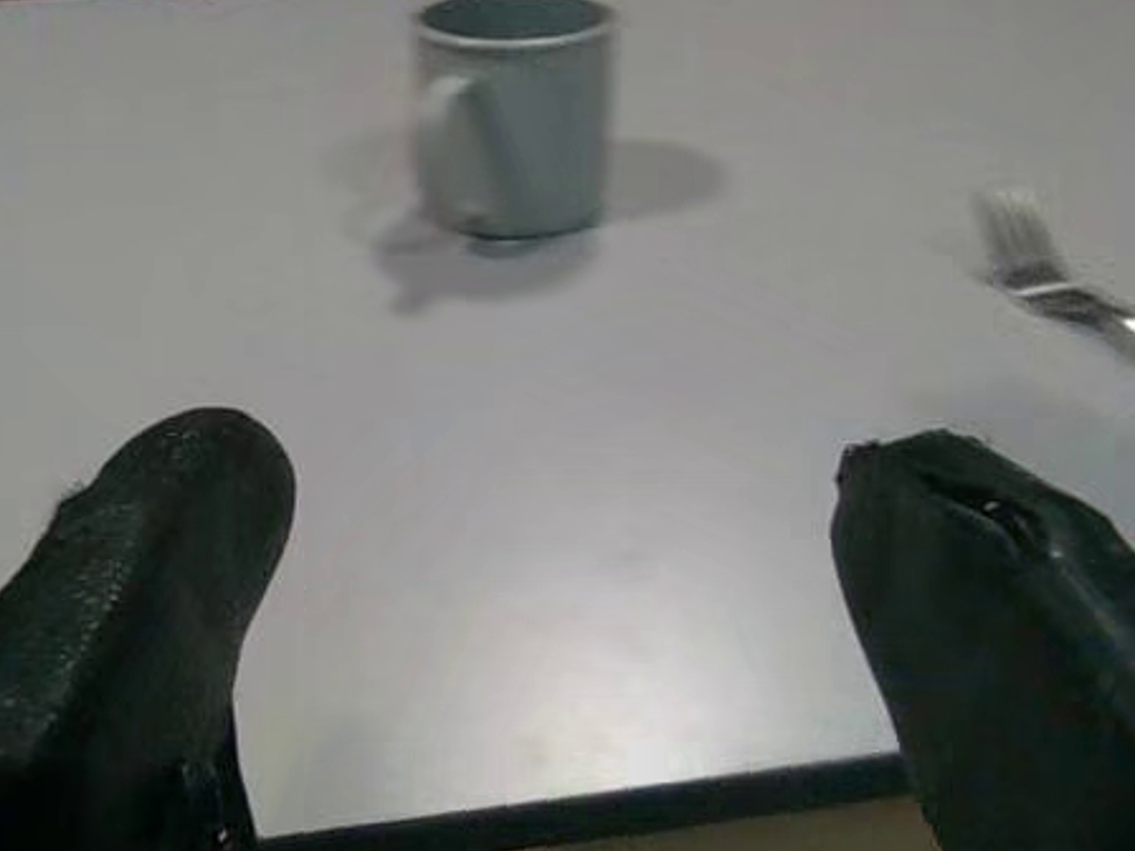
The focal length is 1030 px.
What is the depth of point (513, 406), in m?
0.317
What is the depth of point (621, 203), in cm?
43.3
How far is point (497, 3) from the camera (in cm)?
41.8
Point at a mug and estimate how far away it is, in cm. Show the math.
Position in the image: (518, 112)
Opposite edges: (416, 115), (609, 115)
Size in the image = 609 - 416 = 193 px
Actual size ≈ 7.5 cm
Depth = focal length × actual size / size in the image = 1030 × 7.5 / 193 = 40.0 cm
